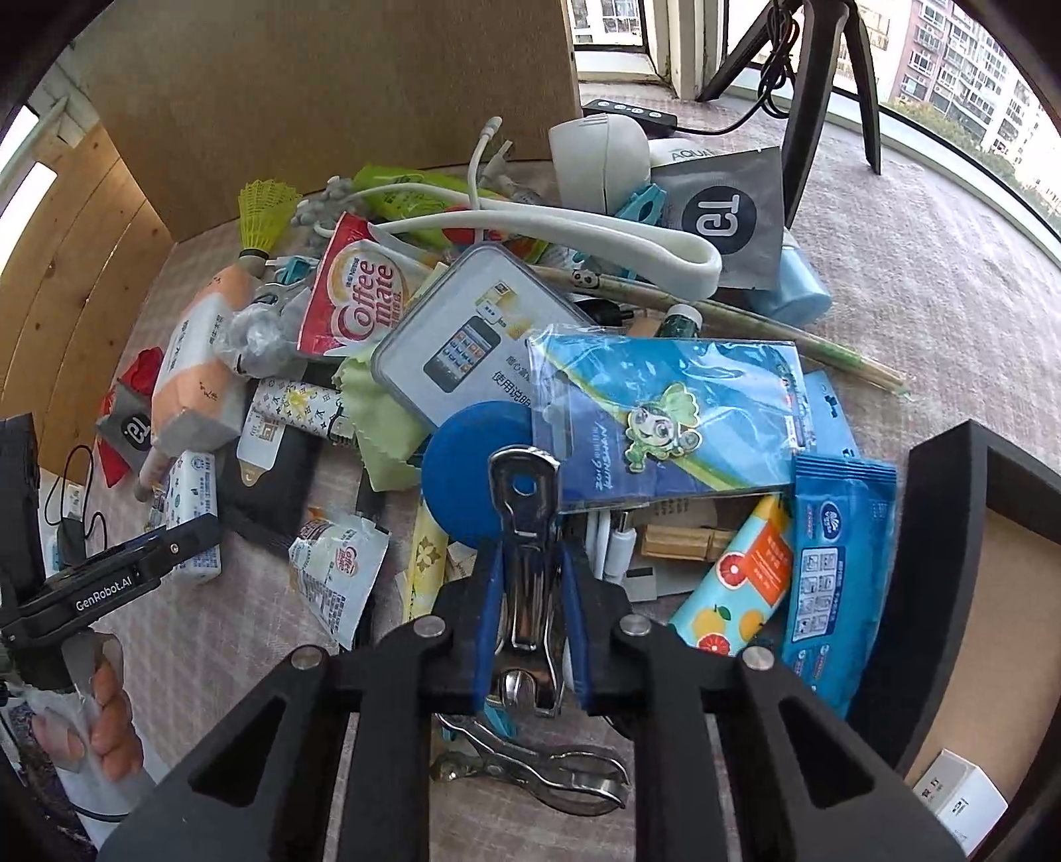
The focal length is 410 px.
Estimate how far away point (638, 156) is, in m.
0.16
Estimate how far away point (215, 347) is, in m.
0.17
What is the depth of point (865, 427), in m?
0.14
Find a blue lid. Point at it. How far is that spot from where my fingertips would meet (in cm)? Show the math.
Where the fingertips would meet: pixel (535, 555), depth ≈ 12.9 cm
Blue lid: pixel (455, 480), depth ≈ 12.8 cm
Ahead = object depth - fingertip depth = 12.8 - 12.9 = -0.1 cm
Right of the fingertips ≈ -2.5 cm
Down from the fingertips ≈ -2.5 cm
Straight-line distance = √(ahead² + right² + down²) = √((-0.1)² + (-2.5)² + (-2.5)²) = 3.5 cm
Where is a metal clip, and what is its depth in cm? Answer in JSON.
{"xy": [583, 779], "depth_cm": 10.9}
